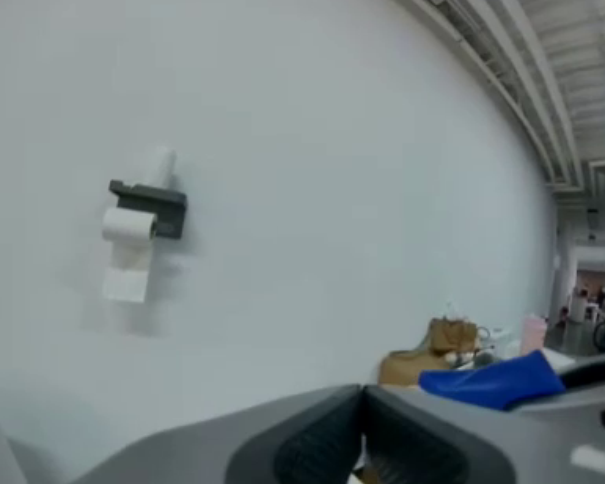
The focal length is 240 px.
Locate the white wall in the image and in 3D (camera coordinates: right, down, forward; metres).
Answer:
[241,102], at (-0.199, -0.425, 0.695)

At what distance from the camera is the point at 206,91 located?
0.654m

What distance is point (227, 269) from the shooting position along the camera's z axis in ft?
2.176

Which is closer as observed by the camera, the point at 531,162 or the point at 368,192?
the point at 368,192

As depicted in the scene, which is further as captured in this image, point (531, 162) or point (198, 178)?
point (531, 162)

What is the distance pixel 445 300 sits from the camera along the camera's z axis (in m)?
1.057

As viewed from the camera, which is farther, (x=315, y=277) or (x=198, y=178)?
(x=315, y=277)

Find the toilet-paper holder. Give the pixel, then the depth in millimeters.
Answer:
[145, 203], 527 millimeters

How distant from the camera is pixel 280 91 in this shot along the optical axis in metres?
0.744

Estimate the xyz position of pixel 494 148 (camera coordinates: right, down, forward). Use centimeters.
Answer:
(142.1, -77.5, 139.6)

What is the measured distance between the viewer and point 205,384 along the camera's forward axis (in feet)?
2.005

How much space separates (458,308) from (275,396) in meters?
1.067

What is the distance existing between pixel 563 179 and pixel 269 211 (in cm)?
395.5

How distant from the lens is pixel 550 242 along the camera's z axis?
7.384 feet

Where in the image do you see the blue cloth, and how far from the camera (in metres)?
(497, 382), 0.108 metres

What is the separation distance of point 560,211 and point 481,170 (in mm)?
3447

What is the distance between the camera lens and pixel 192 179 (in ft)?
2.096

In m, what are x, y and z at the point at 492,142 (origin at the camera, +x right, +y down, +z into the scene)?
(1.402, -0.822, 1.390)

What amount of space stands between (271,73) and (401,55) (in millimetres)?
763

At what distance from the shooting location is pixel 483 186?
127.4 cm
